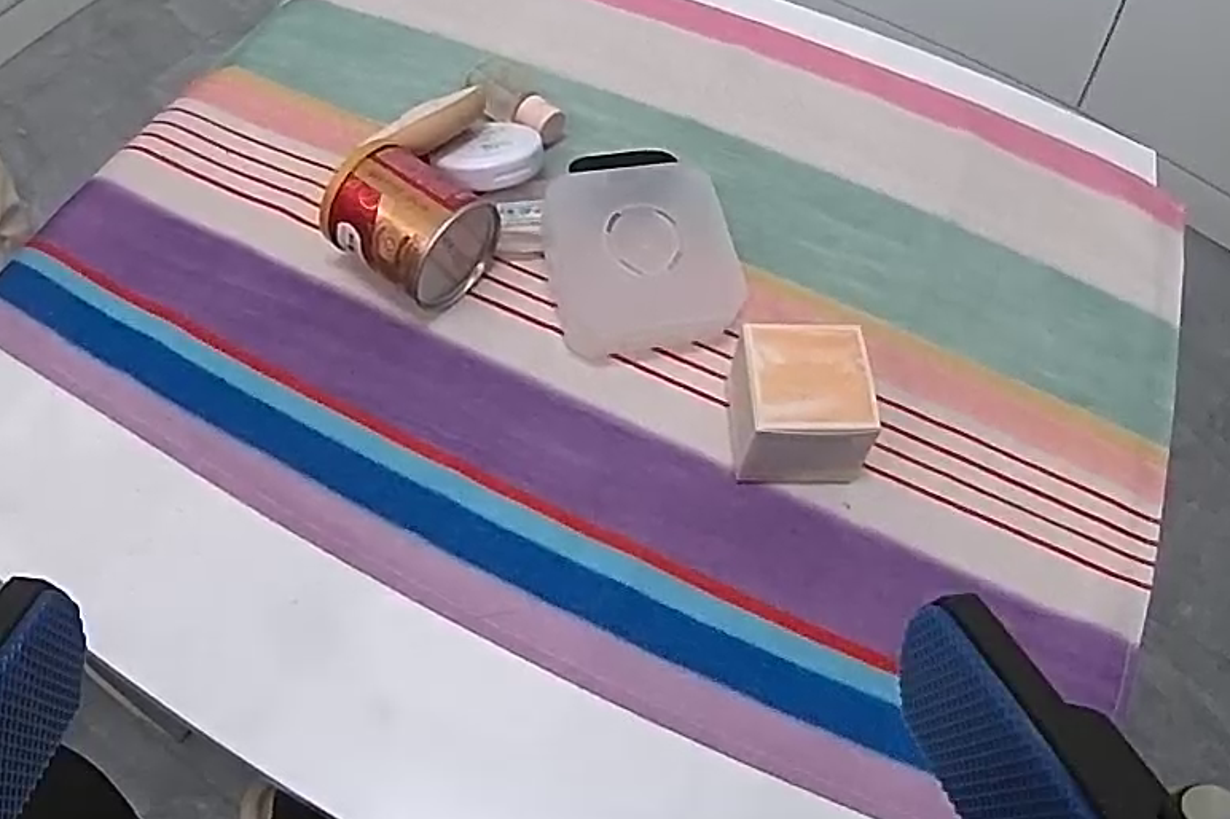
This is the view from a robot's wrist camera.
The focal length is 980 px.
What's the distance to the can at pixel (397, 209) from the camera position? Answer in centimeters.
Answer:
41.6 cm
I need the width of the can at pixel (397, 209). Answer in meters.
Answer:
0.051 m
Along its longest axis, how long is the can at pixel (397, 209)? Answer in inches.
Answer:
3.1 in
